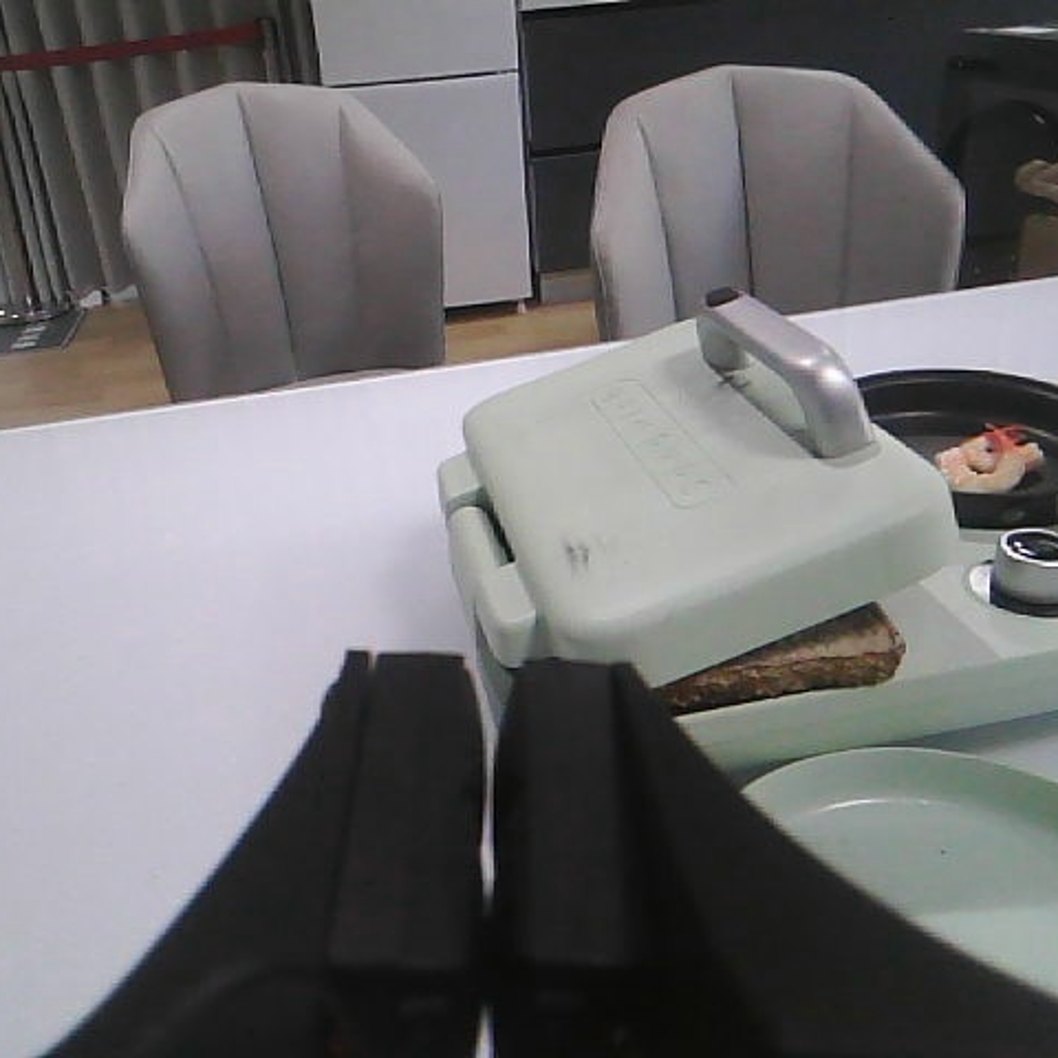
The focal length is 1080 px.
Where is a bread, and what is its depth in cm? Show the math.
Position in the image: (856, 649)
Opposite edges: (706, 709), (899, 633)
Size in pixels = √((899 - 706)² + (709 - 633)²) = 207 px
Real size ≈ 8.1 cm
Depth = focal length · real size / size in pixels = 1080 · 8.1 / 207 = 42.3 cm
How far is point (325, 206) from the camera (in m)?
1.736
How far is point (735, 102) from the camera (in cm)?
144.8
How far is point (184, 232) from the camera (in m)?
1.630
